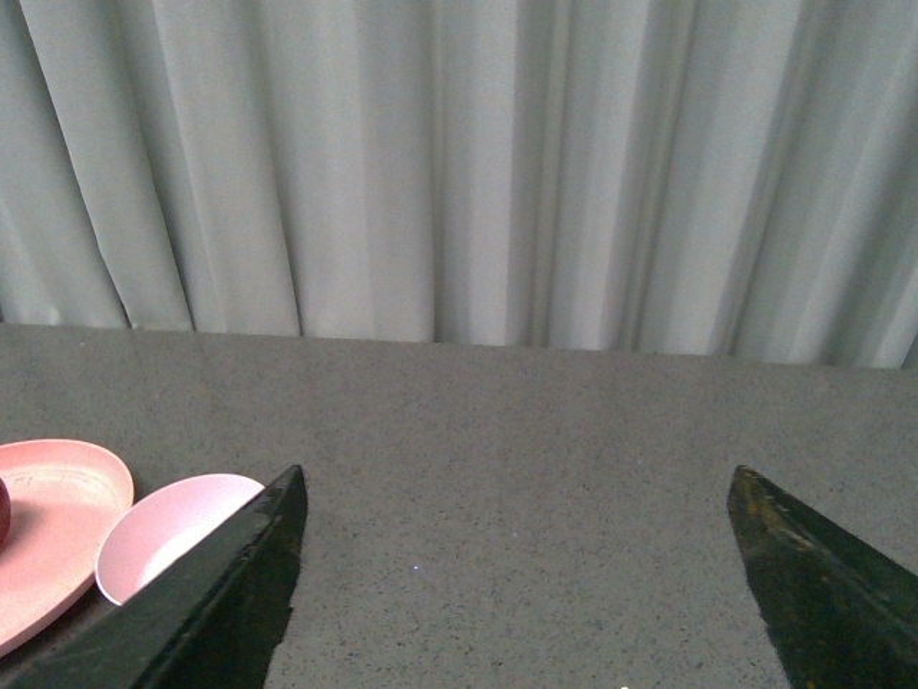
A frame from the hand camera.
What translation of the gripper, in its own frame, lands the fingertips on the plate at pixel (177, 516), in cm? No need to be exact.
23 cm left / 27 cm down / 24 cm forward.
